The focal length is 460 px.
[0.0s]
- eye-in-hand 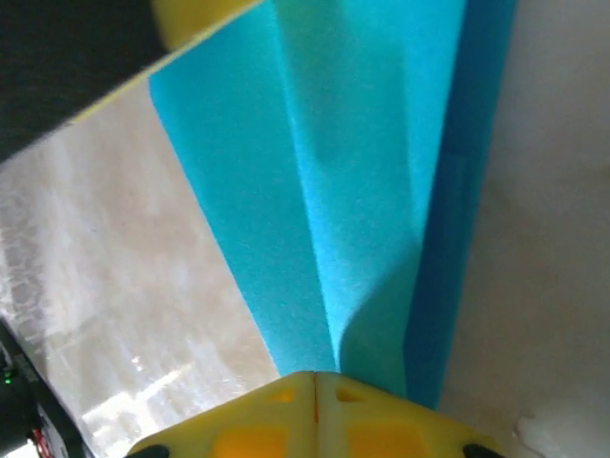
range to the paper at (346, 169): 8.4cm
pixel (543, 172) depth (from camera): 6.3cm
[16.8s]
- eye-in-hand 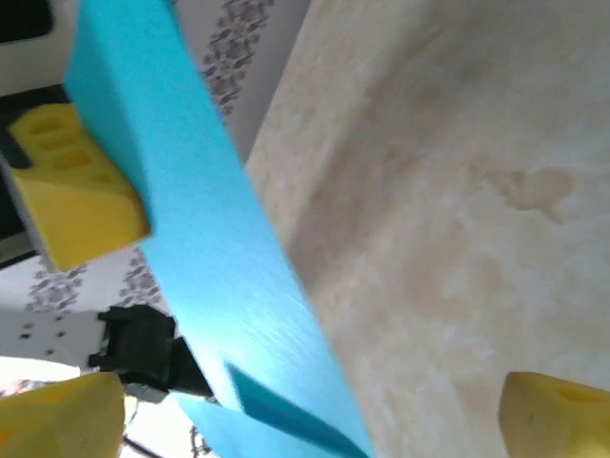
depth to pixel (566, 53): 25.2cm
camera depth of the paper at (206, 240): 10.6cm
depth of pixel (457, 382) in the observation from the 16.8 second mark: 25.8cm
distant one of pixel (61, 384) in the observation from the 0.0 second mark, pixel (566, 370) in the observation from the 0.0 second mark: Pixel (61, 384) in the observation from the 0.0 second mark
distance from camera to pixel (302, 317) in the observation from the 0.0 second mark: 10.4cm
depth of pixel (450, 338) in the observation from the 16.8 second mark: 27.1cm
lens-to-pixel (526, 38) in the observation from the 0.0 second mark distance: 6.0cm
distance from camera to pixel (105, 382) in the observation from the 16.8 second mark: 8.8cm
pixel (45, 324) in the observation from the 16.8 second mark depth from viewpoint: 44.4cm
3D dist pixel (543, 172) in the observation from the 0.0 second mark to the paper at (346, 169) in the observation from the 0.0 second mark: 3.3cm
